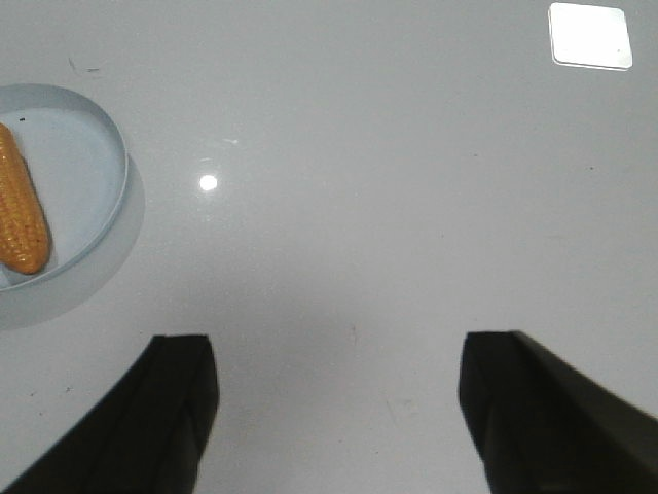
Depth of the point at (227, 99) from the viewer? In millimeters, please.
451 mm
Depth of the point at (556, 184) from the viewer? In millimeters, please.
427 mm
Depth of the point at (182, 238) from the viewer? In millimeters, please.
396 mm
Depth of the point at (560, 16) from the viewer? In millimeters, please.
505 mm
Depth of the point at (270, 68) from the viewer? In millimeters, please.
467 mm
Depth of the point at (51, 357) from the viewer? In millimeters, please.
357 mm
